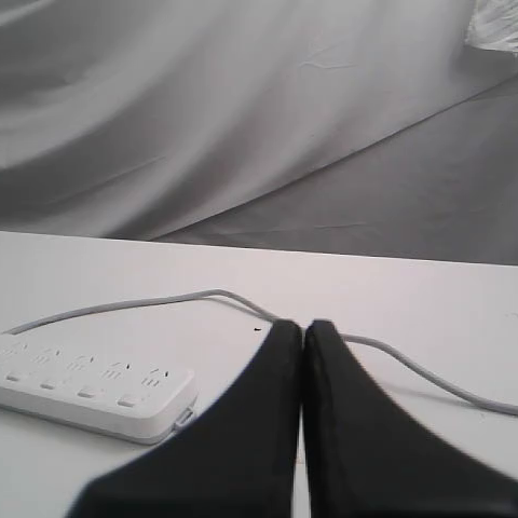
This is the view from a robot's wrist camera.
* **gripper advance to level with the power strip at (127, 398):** 10.3 inches
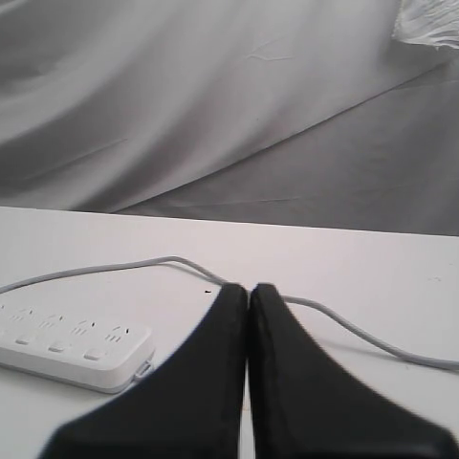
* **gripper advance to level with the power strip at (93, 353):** 10.3 inches
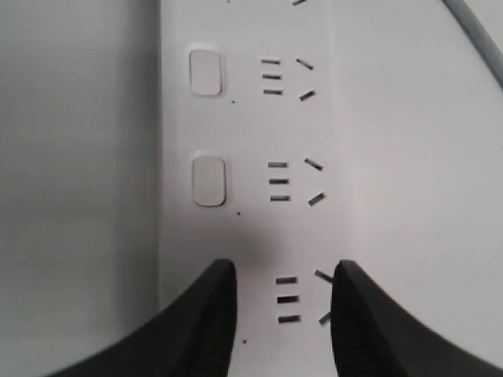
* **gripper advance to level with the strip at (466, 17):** 6.2 inches
